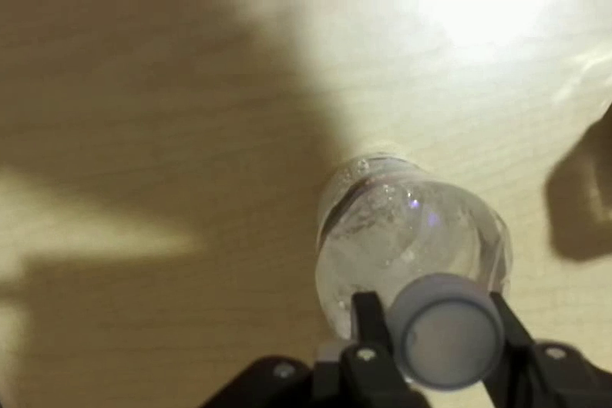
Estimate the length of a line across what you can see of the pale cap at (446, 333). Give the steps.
True span ≈ 3.2 cm
Opposite edges: (430, 274), (462, 388)
Span in pixels = √((462 - 430)² + (388 - 274)²) = 118 px
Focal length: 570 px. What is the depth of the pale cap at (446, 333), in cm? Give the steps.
Distance = focal length × true span / span in pixels = 570 × 3.2 / 118 = 15.5 cm
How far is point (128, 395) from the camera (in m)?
0.361
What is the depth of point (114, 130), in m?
0.317
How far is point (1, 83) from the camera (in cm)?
30.9
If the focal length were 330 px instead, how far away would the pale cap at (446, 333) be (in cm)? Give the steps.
Distance = focal length × true span / span in pixels = 330 × 3.2 / 118 = 8.9 cm
